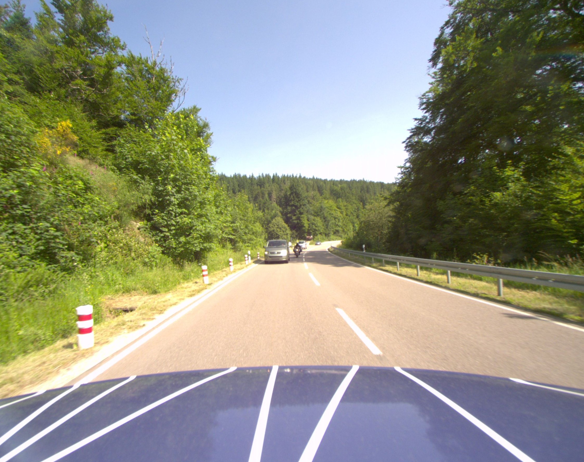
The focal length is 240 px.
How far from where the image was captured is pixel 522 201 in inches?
440

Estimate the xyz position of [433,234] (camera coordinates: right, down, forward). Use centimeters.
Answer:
(1310, 41, 2325)

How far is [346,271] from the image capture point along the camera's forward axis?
1352 cm

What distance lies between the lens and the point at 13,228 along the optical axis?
235 inches

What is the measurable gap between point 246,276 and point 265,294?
15.2 ft

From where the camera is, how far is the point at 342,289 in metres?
8.43

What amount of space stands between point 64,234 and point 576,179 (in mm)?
18798

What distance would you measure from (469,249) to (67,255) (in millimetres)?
18389

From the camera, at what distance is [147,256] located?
10.3m

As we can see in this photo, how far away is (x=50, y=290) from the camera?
539 centimetres

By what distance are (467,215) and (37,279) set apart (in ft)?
62.6

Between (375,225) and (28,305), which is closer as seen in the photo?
(28,305)

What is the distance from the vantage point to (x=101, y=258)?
7.78 meters

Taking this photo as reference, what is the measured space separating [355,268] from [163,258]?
11.1 meters

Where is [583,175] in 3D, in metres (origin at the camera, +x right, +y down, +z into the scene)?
(10.55, -1.95, 9.60)

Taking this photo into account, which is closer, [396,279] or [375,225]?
[396,279]

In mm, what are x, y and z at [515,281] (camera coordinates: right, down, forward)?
(5595, 1284, 6323)

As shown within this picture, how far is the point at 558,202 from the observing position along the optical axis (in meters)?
10.3

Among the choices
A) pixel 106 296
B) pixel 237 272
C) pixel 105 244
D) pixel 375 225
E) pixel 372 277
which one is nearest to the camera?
pixel 106 296

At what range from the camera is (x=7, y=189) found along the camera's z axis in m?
6.70

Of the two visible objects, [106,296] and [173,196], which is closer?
[106,296]

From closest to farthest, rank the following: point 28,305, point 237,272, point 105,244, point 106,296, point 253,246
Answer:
1. point 28,305
2. point 106,296
3. point 105,244
4. point 237,272
5. point 253,246

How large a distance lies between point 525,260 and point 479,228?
8.09 ft
